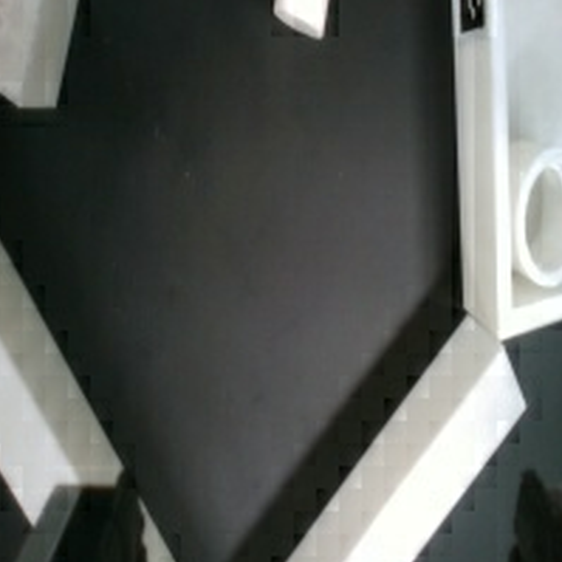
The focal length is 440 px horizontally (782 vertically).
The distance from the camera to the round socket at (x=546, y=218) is 194 mm.
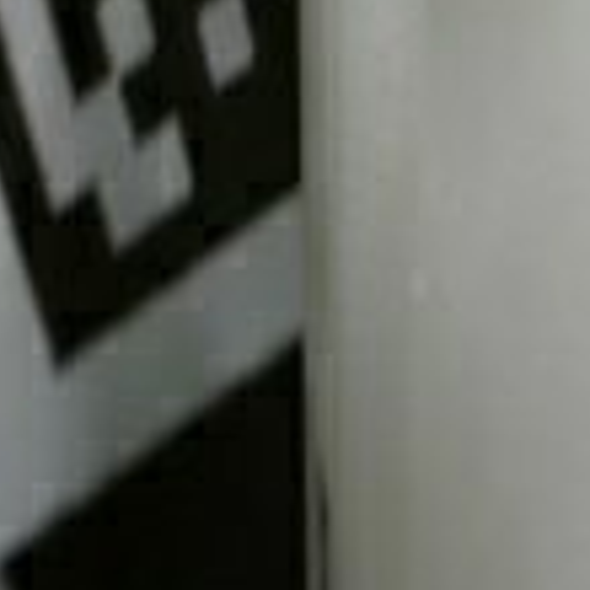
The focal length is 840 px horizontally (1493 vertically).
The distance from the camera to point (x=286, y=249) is 120 mm.
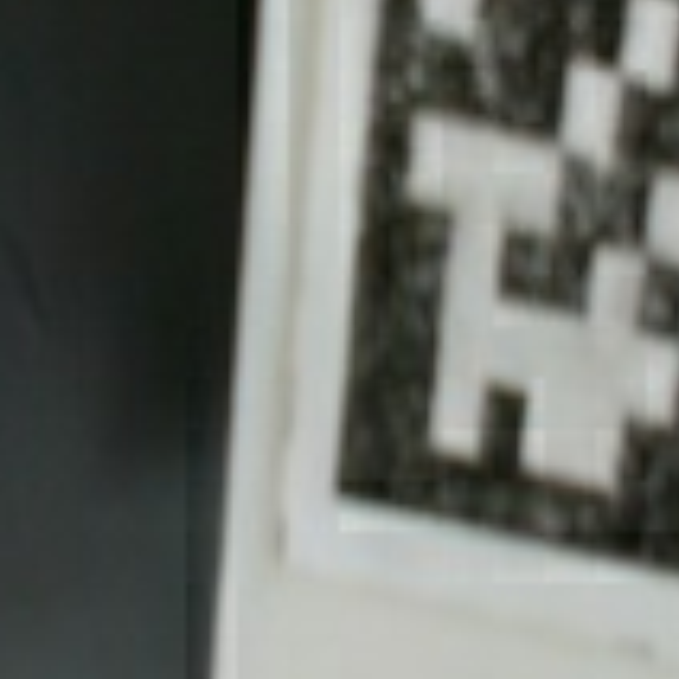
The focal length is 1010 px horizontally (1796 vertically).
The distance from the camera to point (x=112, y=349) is 93 mm.
